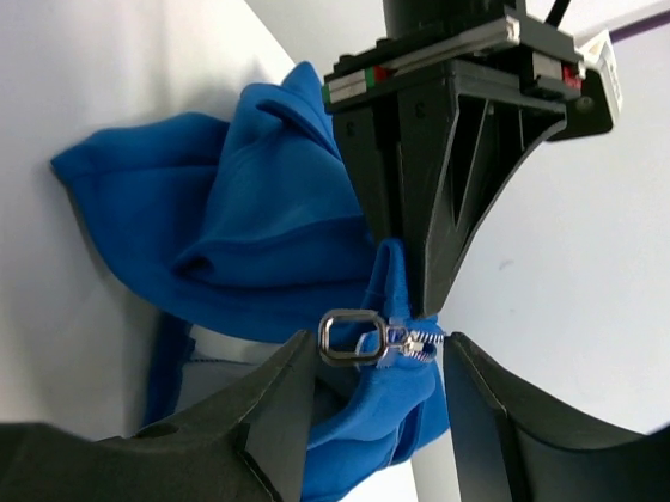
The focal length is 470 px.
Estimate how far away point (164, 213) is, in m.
0.270
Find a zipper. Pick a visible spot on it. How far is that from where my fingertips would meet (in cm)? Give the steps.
Where the fingertips would meet: at (379, 344), depth ≈ 14.9 cm
Zipper: at (418, 344), depth ≈ 17.7 cm
Ahead = object depth - fingertip depth = 17.7 - 14.9 = 2.8 cm
Right of the fingertips ≈ 1.4 cm
Down from the fingertips ≈ 0.4 cm
Distance = √(ahead² + right² + down²) = √(2.8² + 1.4² + 0.4²) = 3.2 cm
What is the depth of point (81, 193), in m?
0.250
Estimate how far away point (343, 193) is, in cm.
22.9
